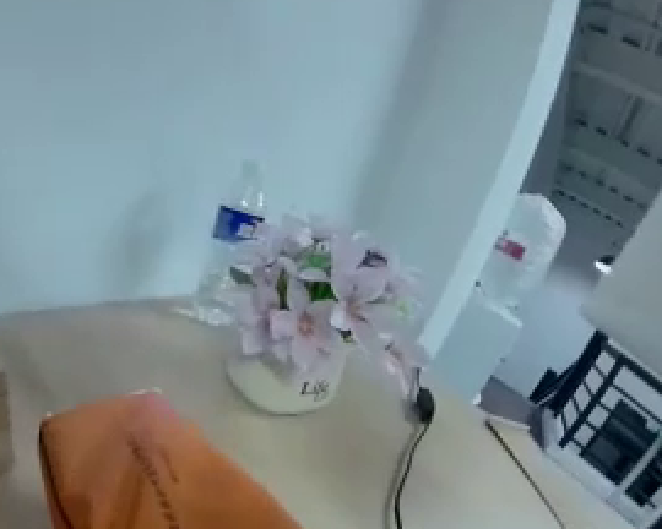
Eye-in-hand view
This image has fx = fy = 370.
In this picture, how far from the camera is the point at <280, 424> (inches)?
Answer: 13 in
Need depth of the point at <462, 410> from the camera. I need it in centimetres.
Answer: 56 cm
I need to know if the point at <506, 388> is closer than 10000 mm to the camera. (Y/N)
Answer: Y
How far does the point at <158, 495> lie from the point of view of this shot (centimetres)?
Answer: 8 cm
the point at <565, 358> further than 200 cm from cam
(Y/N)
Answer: Y
